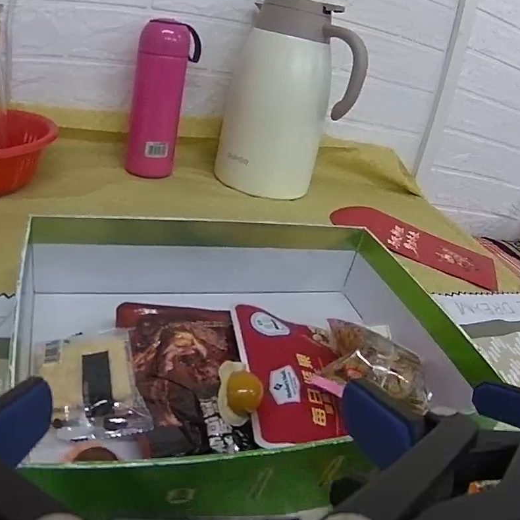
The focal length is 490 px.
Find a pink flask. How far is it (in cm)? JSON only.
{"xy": [158, 97], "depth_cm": 56.8}
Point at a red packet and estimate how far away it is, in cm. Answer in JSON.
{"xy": [284, 374], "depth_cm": 29.1}
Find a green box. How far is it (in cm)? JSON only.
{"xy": [191, 486], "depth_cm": 19.7}
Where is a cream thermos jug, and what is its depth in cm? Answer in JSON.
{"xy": [280, 97], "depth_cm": 56.5}
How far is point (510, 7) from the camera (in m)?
0.659
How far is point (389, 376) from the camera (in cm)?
26.3
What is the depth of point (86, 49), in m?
0.582
